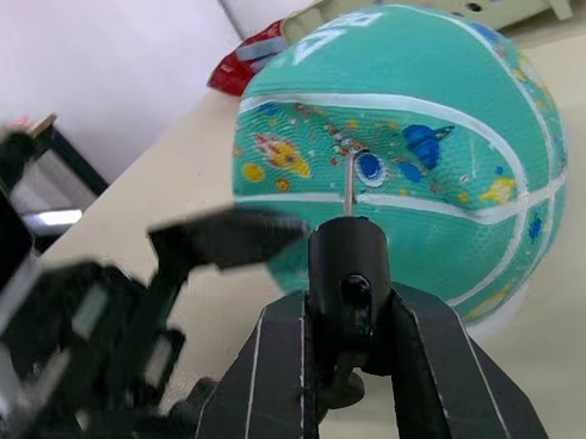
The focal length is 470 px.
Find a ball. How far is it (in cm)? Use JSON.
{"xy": [418, 94], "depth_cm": 17.6}
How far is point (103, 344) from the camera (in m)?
0.176
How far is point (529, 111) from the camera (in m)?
0.186
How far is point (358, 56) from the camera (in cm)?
19.2
